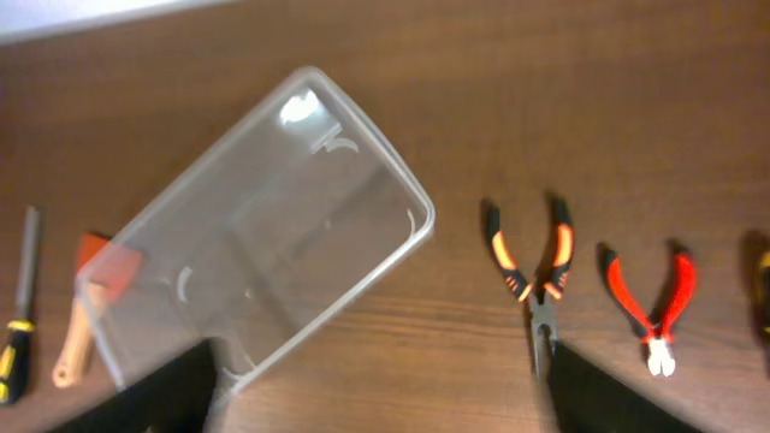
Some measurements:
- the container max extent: 0.43 m
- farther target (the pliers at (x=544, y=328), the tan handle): the tan handle
